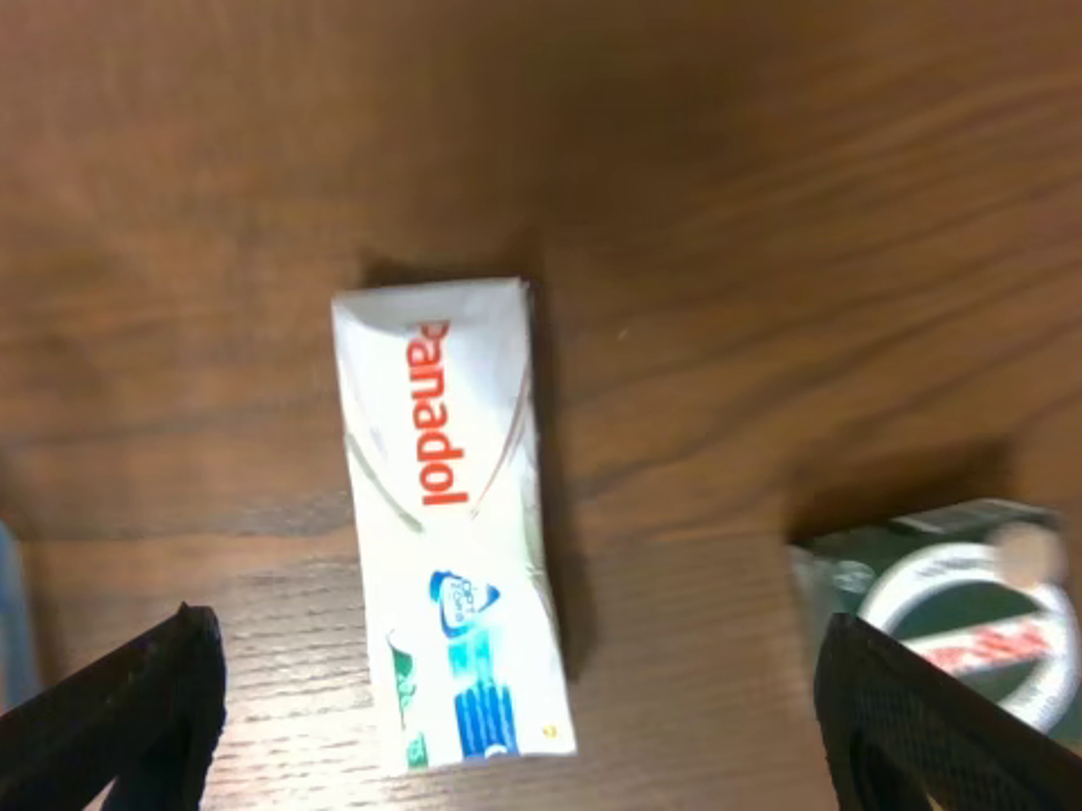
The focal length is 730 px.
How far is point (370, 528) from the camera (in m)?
0.182
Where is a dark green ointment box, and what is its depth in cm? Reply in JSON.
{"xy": [947, 575], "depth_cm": 18.6}
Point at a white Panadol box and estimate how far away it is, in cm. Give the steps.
Pixel: (431, 339)
Edges: (427, 284), (477, 759)
Size in pixels = √((477 - 427)² + (759 - 284)²) = 478 px
Physical size ≈ 12.0 cm
Depth = focal length · physical size / size in pixels = 730 · 12.0 / 478 = 18.3 cm
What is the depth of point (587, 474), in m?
0.209
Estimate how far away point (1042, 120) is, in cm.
20.6
